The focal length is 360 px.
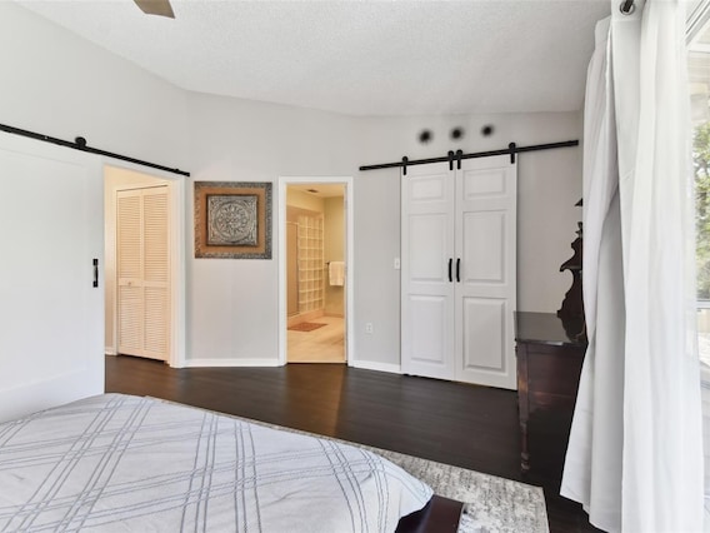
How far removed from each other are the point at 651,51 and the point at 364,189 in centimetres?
272

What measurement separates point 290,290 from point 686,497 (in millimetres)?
5539

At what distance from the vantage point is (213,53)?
2.82 metres

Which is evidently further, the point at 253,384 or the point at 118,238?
the point at 118,238

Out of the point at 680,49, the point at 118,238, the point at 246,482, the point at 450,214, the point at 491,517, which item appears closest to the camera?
the point at 246,482

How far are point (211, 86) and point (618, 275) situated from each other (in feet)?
12.1

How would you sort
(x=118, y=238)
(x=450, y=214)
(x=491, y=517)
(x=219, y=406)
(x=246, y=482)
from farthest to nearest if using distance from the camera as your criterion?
(x=118, y=238) > (x=450, y=214) > (x=219, y=406) > (x=491, y=517) > (x=246, y=482)

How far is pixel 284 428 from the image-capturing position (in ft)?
7.82

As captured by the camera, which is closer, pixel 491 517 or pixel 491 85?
pixel 491 517

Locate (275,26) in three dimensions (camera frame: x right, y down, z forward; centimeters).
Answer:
(-54, -163, 241)

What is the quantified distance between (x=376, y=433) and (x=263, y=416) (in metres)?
0.85

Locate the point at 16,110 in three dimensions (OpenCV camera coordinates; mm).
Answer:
(-2252, -1036, 2337)

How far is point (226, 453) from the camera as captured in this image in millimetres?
1070

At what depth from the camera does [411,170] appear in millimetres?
3616

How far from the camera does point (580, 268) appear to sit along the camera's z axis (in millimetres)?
2139

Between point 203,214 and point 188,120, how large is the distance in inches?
38.8

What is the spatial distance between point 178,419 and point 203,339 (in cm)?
270

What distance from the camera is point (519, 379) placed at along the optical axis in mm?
1898

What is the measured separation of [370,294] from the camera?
3.84 metres

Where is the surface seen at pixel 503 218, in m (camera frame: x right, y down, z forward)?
(1.35, -0.44, 3.27)

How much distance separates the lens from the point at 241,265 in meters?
3.84

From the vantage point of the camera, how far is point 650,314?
1.27m

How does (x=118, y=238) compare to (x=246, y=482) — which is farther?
(x=118, y=238)
